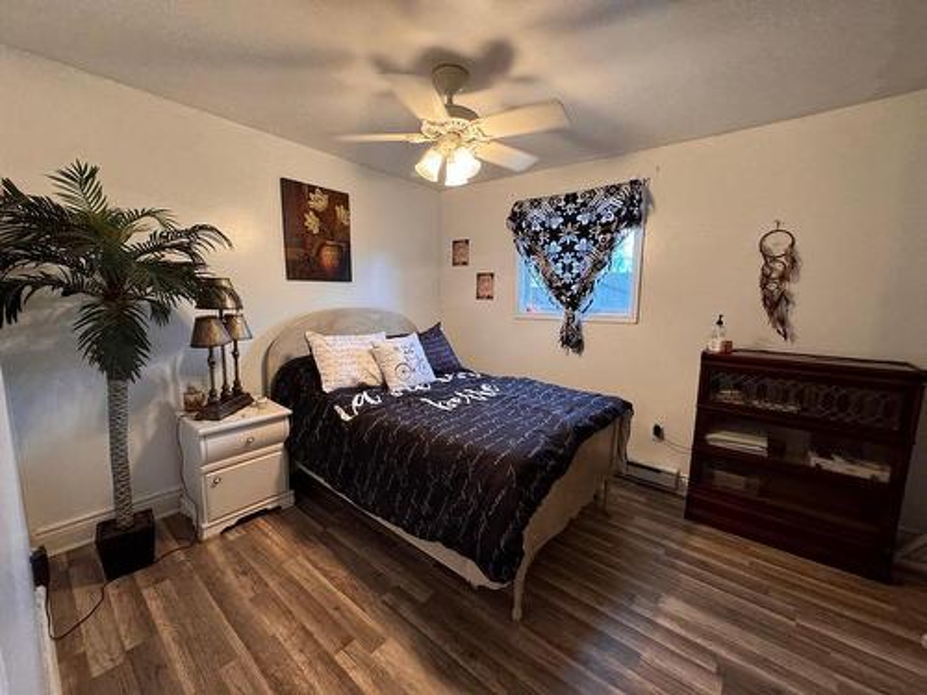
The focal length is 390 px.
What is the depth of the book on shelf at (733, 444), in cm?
227.5
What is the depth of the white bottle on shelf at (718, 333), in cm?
236.1
